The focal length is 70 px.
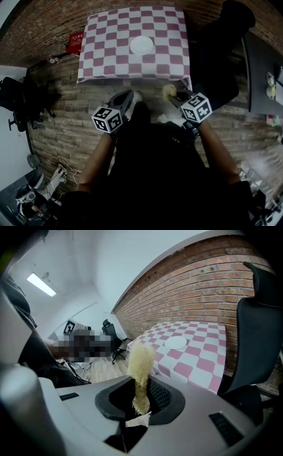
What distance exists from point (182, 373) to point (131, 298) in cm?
138.6

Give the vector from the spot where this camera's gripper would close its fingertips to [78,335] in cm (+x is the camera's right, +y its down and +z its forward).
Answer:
(-19.5, -7.4, 6.8)

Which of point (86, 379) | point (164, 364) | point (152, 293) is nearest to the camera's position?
point (164, 364)

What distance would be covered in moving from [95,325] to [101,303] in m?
1.00

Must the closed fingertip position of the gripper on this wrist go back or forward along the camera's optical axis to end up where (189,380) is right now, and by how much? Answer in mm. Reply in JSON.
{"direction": "forward", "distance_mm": 110}

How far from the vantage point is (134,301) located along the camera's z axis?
1153 millimetres

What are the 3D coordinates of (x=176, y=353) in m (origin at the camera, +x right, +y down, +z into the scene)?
(0.219, 0.070, 0.364)

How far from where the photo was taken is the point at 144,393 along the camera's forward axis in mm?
98

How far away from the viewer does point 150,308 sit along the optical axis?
37.99 inches

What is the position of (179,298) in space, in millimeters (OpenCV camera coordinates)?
(401, -450, 544)

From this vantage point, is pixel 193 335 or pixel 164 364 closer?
pixel 164 364

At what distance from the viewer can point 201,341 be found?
33.9cm

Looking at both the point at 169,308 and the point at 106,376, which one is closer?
the point at 169,308

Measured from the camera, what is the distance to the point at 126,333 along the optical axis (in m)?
2.98

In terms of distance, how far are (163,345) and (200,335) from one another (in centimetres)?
28.2

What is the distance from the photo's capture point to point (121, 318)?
7.471 ft

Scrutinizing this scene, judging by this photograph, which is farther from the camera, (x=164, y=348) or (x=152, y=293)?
(x=152, y=293)

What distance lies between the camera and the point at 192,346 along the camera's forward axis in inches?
13.86

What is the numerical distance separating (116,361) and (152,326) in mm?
1551

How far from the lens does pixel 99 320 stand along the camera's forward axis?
98.74 inches

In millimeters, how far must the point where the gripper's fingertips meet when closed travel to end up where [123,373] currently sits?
1556

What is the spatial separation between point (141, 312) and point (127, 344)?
5.951 ft

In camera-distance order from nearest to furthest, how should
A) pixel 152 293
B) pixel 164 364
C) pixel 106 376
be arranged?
pixel 164 364 < pixel 152 293 < pixel 106 376

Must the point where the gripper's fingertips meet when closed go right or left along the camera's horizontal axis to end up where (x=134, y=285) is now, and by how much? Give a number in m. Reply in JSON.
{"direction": "left", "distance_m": 0.082}

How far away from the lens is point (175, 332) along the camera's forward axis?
55.5 cm

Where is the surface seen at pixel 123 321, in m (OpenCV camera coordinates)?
(-0.626, -0.753, 2.351)

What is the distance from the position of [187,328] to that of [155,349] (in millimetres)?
358
